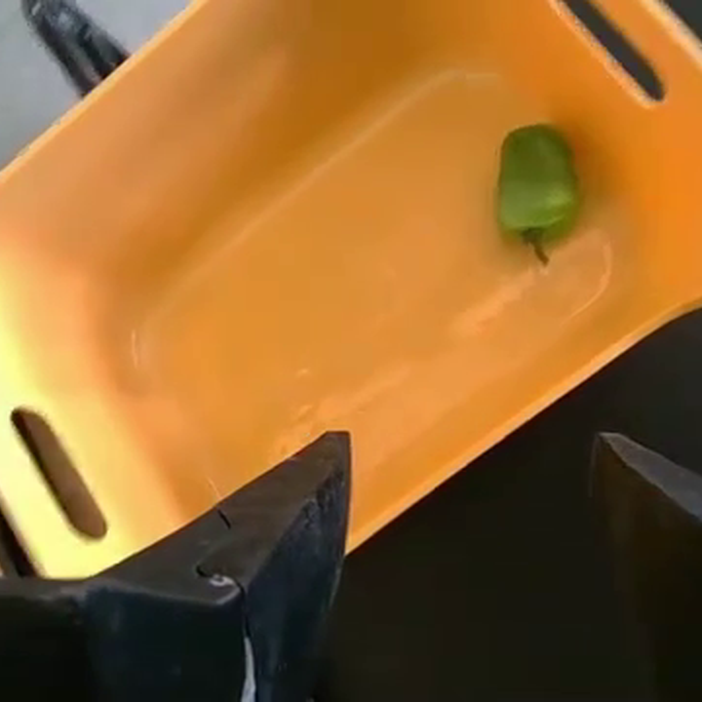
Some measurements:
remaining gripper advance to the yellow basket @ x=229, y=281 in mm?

Still 144 mm.

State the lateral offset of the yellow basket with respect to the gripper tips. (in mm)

That's 81 mm to the left.

